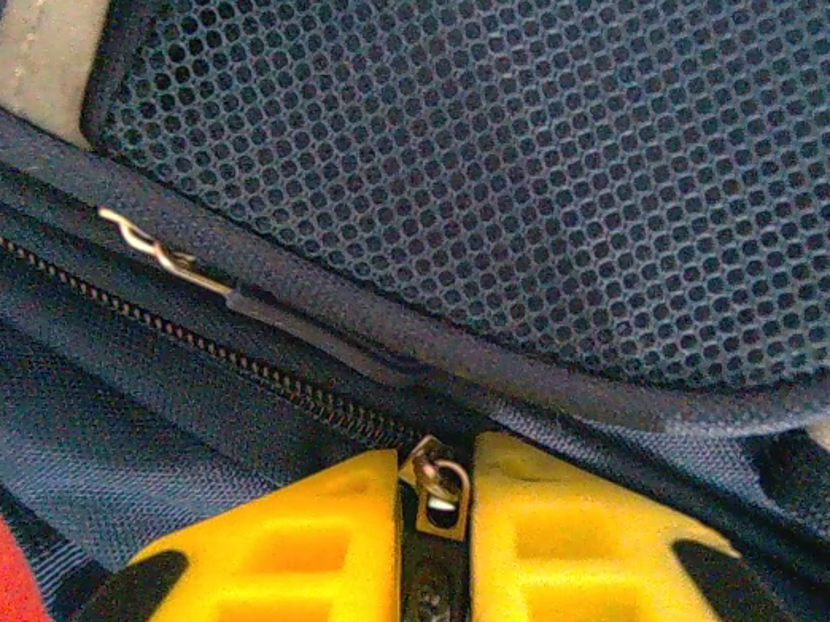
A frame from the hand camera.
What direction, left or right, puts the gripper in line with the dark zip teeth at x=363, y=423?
Left.

